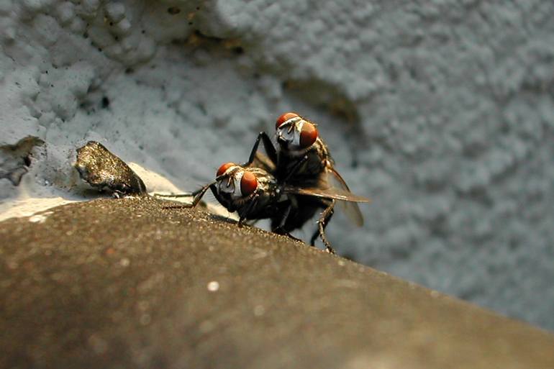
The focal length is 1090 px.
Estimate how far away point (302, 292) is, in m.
0.049
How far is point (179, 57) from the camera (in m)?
0.071
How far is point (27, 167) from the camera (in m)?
0.061
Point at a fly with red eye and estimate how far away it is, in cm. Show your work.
Position in the image: (285, 182)
Edge pixels: (167, 196), (367, 199)
Size in pixels = √((367 − 167)² + (199 − 196)²) = 200 px
Physical size ≈ 1.3 cm
Depth = focal length × physical size / size in pixels = 1090 × 1.3 / 200 = 7.1 cm
